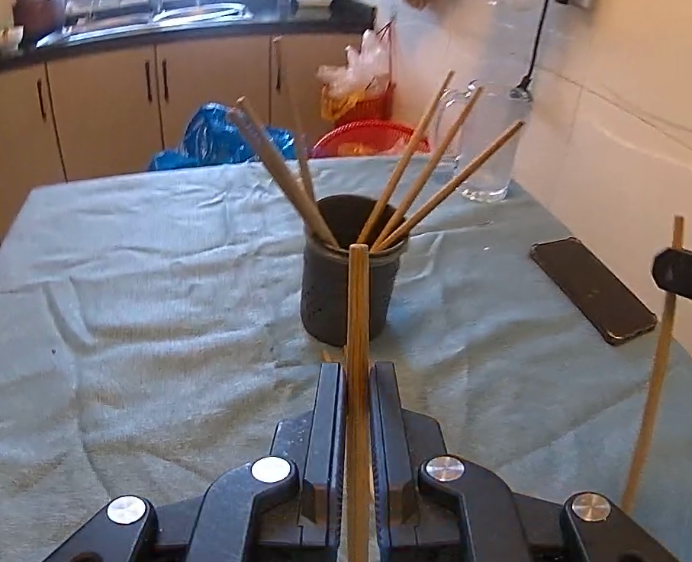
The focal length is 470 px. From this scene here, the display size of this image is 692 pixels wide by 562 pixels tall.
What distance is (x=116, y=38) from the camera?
116.2 centimetres

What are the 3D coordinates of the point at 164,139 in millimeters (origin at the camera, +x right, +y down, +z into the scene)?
(-598, -458, 1410)

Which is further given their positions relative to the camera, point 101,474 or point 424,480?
point 101,474

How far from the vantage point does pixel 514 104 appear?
529 millimetres

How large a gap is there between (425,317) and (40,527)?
35.9cm

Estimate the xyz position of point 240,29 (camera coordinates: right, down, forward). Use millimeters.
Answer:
(-330, -770, 1273)

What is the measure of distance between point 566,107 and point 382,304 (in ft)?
1.789

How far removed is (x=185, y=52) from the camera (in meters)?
1.263

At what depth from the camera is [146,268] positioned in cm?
44.4

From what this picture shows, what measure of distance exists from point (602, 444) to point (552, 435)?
0.045m

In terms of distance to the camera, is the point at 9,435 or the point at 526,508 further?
the point at 9,435

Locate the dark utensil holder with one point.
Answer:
(337, 293)

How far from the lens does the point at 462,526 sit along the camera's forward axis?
6.8cm

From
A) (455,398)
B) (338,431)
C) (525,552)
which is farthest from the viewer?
(455,398)

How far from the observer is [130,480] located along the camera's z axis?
0.890 feet

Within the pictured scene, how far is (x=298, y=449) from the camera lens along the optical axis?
9.1 cm

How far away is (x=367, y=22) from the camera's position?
137.0cm

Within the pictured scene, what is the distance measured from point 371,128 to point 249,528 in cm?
106.7

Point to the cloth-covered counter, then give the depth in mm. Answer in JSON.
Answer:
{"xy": [118, 297], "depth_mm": 409}
